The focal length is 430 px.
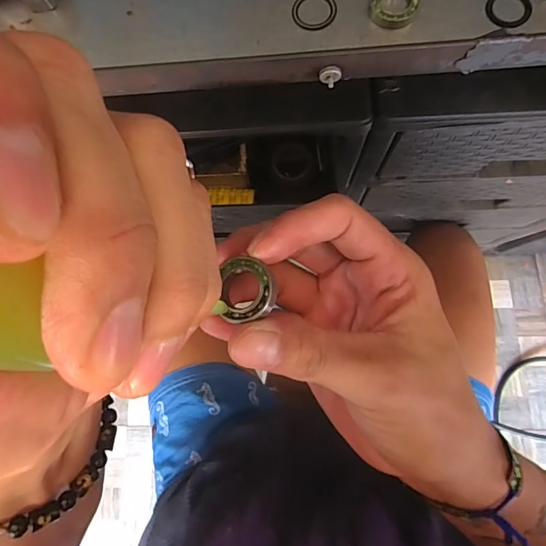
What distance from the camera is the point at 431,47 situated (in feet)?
0.703

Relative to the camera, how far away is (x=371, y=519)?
35.0cm

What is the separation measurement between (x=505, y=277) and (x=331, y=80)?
3.343ft

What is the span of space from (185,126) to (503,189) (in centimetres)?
41.1

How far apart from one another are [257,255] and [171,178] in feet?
0.265

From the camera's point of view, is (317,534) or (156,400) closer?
(317,534)

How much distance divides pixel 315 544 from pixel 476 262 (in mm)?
483

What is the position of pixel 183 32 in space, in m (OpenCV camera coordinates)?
(-0.055, -0.147, 0.240)

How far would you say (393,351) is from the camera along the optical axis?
177 mm

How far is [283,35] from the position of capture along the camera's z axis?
0.780 ft

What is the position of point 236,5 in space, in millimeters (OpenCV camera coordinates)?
(-22, -165, 243)

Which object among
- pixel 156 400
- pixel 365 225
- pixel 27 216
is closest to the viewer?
pixel 27 216

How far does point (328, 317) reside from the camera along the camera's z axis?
0.699 feet

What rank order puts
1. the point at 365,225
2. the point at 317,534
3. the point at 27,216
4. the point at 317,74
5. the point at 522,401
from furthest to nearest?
the point at 522,401, the point at 317,534, the point at 317,74, the point at 365,225, the point at 27,216

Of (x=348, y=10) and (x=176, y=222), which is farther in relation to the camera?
(x=348, y=10)

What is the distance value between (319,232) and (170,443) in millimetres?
461

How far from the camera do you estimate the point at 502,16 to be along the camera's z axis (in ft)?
0.751

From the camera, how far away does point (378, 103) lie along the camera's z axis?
350 mm

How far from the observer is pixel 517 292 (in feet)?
3.576

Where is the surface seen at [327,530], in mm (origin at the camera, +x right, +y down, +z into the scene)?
(37, 183, 335)

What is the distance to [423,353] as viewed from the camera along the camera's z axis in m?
0.184

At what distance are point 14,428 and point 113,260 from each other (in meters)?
0.050

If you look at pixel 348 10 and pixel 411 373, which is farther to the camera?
pixel 348 10
